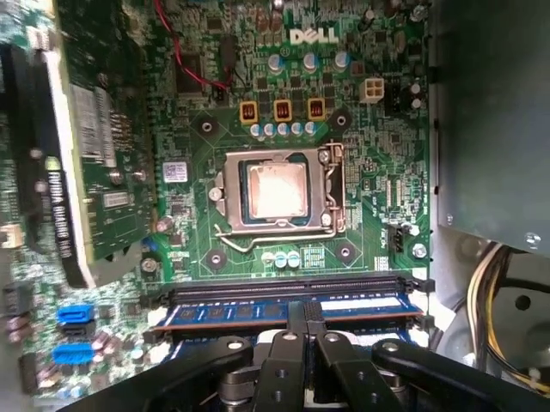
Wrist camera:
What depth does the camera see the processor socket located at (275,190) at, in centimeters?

Approximately 18.8 centimeters.

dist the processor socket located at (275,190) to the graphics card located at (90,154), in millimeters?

I'd say 93 millimeters.

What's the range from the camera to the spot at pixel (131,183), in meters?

0.157 meters or so.

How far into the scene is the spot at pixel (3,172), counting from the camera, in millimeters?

189 millimeters, roughly.

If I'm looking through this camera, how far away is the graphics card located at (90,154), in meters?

Its depth is about 0.127 meters.

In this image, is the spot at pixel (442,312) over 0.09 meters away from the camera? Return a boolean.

true

